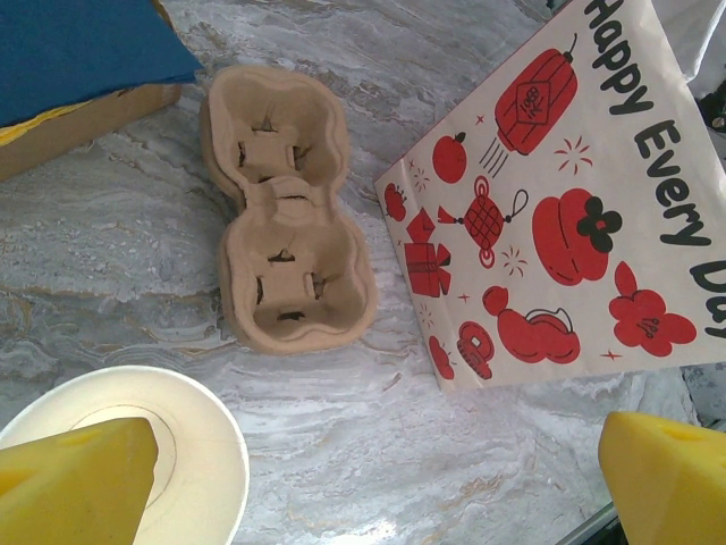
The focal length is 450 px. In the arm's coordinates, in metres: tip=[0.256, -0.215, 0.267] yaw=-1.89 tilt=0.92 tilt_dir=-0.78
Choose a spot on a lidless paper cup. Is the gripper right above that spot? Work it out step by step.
Lidless paper cup: at (171, 444)
Going straight down, the gripper lands at: (243, 438)
Error right in the picture ≈ -0.015 m
Error up in the picture ≈ -0.004 m
Picture right, in the arm's axes = (cos(yaw), sin(yaw)) = (cos(-1.89), sin(-1.89)) = (-0.314, -0.949)
Picture up, in the arm's axes = (-sin(yaw), cos(yaw)) = (0.949, -0.314)
Move = error right × picture right + error up × picture up = -0.015 × (-0.314, -0.949) + (-0.004) × (0.949, -0.314) = (0.001, 0.015) m
New position = tip + move = (0.256, -0.215) + (0.001, 0.015) = (0.257, -0.200) m
Length of the move = √(0.001² + 0.015²) = 0.015 m
Lined up (within 0.02 m)? 0.015 < 0.02, so yes
